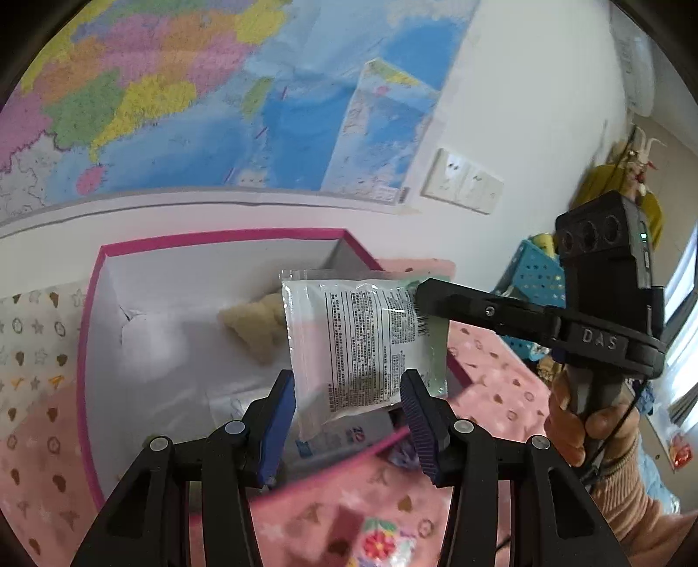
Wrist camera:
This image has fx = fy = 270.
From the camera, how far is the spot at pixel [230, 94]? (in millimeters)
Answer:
roughly 176 millimeters
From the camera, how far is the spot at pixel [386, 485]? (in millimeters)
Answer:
roughly 221 millimeters
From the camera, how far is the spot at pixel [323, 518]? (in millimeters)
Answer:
roughly 181 millimeters
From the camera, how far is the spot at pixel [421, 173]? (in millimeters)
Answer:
roughly 367 millimeters
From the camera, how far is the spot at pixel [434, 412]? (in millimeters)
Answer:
roughly 84 millimeters
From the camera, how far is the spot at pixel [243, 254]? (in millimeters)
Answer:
roughly 279 millimeters
